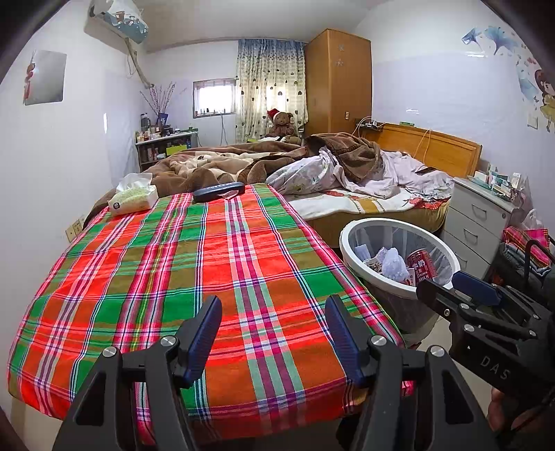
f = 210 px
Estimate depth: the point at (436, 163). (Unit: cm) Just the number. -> 114.4
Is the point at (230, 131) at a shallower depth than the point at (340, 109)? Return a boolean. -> false
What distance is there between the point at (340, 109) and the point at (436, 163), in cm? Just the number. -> 120.4
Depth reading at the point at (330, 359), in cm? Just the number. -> 17.8
